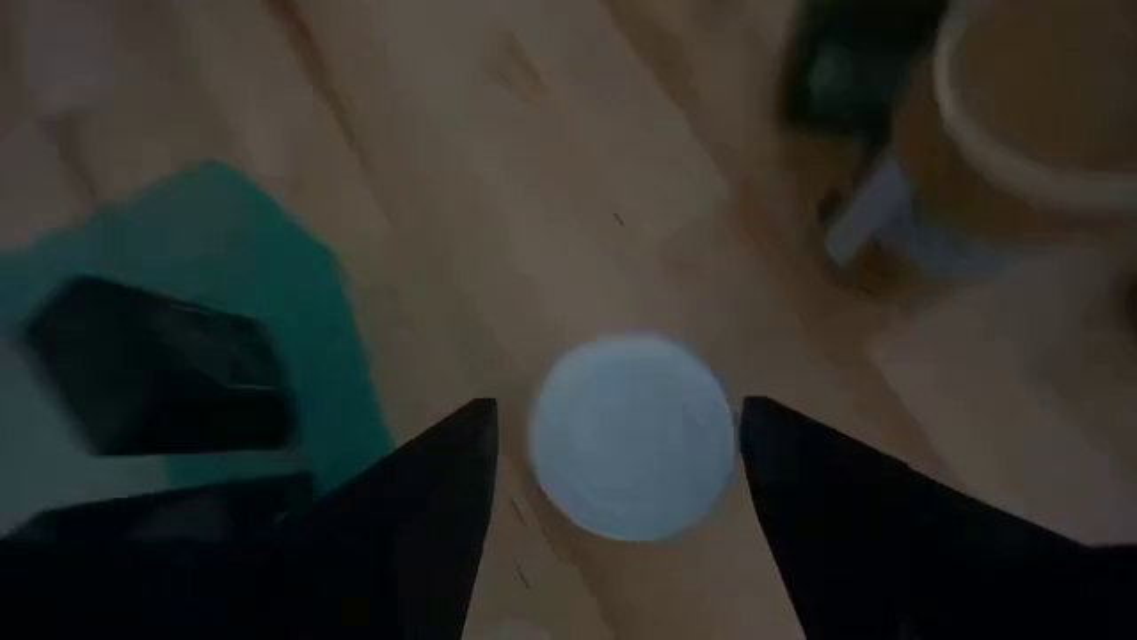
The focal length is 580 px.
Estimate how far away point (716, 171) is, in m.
0.243
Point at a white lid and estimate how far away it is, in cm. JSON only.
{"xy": [633, 436], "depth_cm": 12.3}
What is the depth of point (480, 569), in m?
0.234
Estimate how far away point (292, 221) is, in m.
0.275
